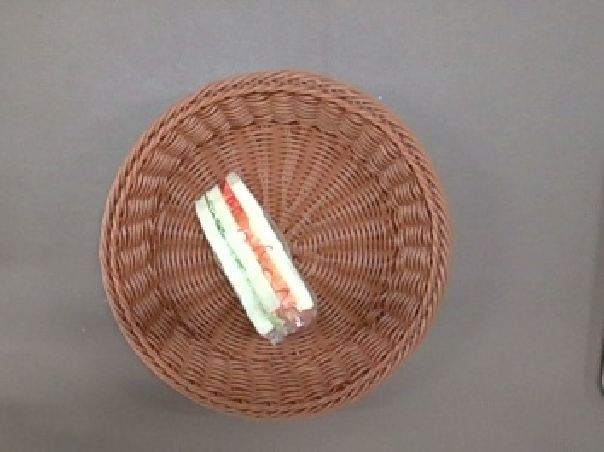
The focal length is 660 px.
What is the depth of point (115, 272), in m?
0.562
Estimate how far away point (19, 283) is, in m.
0.621
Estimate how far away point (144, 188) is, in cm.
56.5
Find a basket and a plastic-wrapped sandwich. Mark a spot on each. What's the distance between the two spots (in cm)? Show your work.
Basket: at (340, 174), depth ≈ 58.1 cm
Plastic-wrapped sandwich: at (249, 249), depth ≈ 52.2 cm
Difference across the image ≈ 10.8 cm
Depth difference = 58.1 - 52.2 = 5.9 cm
Distance = sqrt(difference across the image^2 + depth difference^2) = sqrt(10.8^2 + 5.9^2) = 12.3 cm
